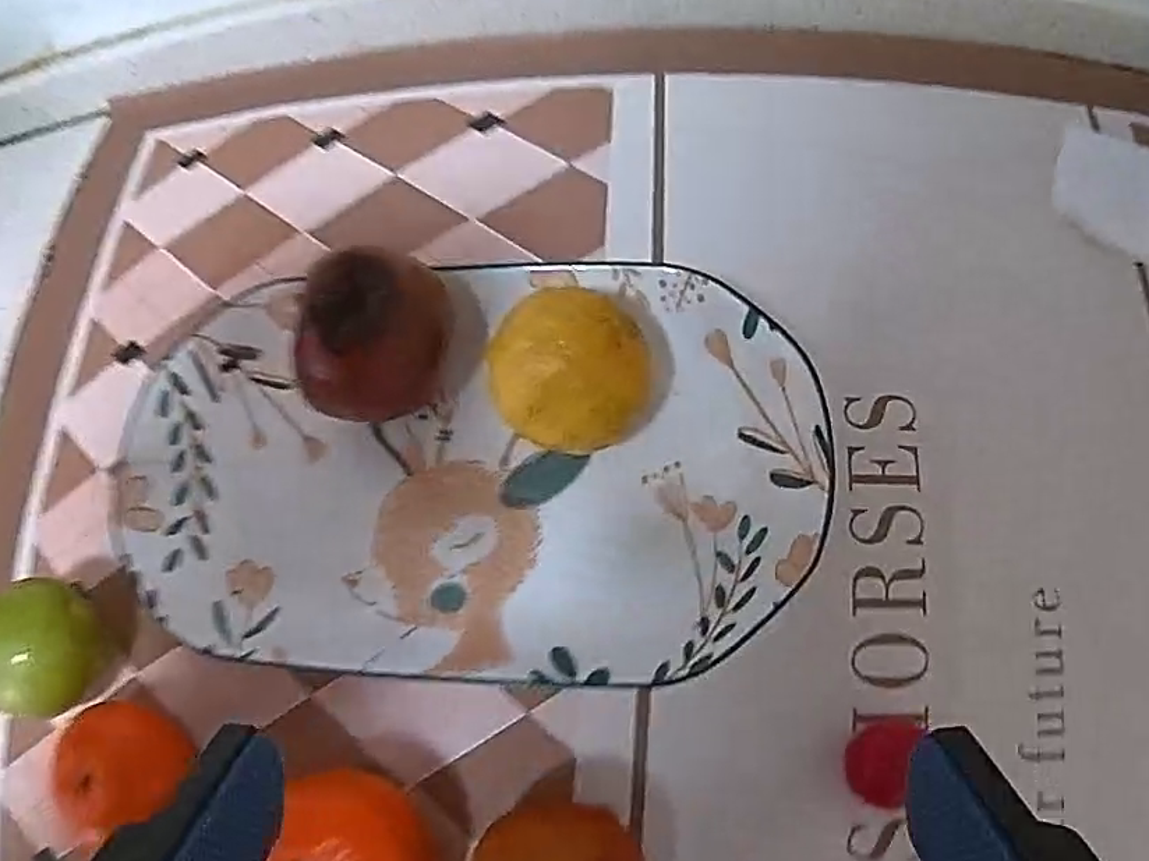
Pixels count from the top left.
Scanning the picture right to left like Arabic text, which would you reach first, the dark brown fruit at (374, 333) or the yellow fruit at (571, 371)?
the yellow fruit
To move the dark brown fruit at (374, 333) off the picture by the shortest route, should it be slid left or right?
left
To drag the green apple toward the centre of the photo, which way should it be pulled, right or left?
right
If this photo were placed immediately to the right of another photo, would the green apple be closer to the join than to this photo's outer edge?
yes
